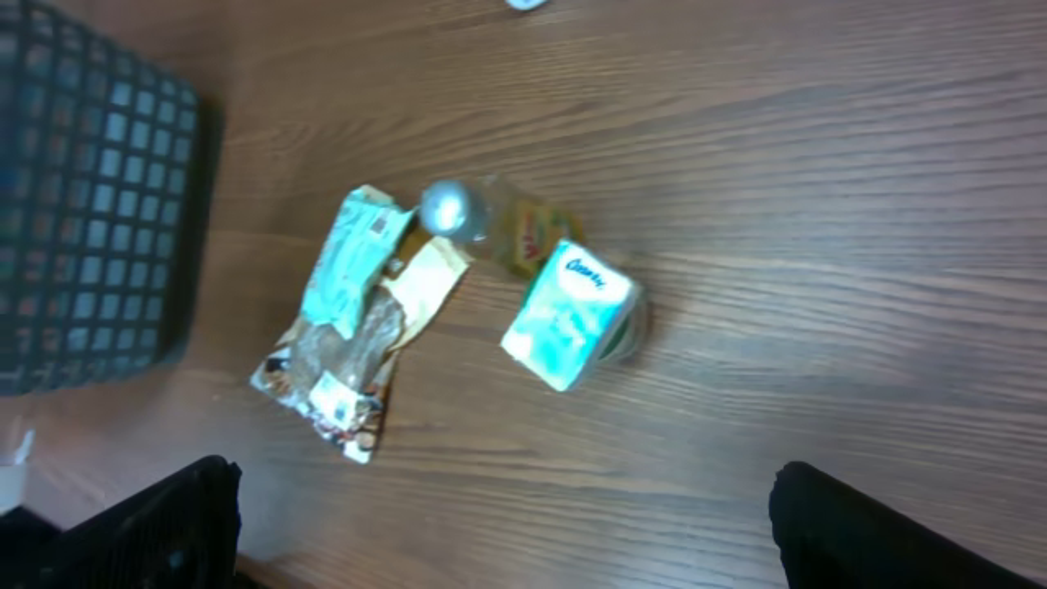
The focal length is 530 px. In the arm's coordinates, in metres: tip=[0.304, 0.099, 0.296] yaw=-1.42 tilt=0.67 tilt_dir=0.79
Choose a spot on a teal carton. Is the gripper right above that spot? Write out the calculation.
Teal carton: at (565, 316)
Where the gripper would land: (706, 379)
Gap right in the image ≈ -0.065 m
Gap up in the image ≈ 0.040 m
Image right, in the arm's axes = (cos(yaw), sin(yaw)) = (cos(-1.42), sin(-1.42)) = (0.150, -0.989)
Image up, in the arm's axes = (-sin(yaw), cos(yaw)) = (0.989, 0.150)
Move = gap right × image right + gap up × image up = -0.065 × (0.150, -0.989) + 0.040 × (0.989, 0.150) = (0.030, 0.070) m
Goal = tip + move = (0.304, 0.099) + (0.030, 0.070) = (0.334, 0.169) m
Length of the move = √(0.030² + 0.070²) = 0.076 m
Lined up (within 0.02 m)? 0.076 ≥ 0.02, so no
